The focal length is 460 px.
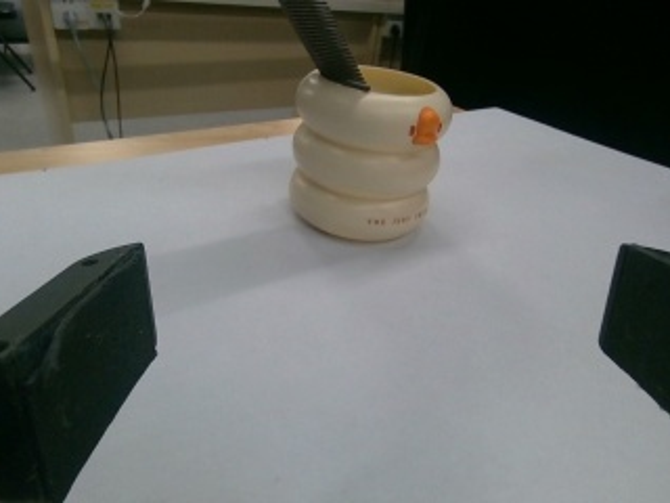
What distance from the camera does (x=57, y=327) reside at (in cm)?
6.3

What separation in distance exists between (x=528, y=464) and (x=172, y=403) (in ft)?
0.496

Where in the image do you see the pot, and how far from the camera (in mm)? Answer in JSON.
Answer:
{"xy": [367, 166], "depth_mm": 281}

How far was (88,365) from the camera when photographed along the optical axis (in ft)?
0.228

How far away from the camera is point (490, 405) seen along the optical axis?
0.212m

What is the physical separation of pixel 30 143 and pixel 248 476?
240.5cm

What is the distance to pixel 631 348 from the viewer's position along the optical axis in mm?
88

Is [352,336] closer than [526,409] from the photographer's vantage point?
No

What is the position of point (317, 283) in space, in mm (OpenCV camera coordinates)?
(-11, 19, 273)

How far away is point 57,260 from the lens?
0.859 feet

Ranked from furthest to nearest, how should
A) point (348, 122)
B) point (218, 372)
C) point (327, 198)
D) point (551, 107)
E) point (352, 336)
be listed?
point (551, 107), point (327, 198), point (348, 122), point (352, 336), point (218, 372)

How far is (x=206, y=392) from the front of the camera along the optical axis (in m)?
0.199

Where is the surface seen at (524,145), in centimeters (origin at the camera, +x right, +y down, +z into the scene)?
(22.4, -12.5, 54.1)

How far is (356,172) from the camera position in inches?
11.15

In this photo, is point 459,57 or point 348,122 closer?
point 348,122

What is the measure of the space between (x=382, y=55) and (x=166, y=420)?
6.291ft

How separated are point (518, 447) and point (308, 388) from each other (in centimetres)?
9.4

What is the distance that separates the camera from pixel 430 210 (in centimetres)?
37.3
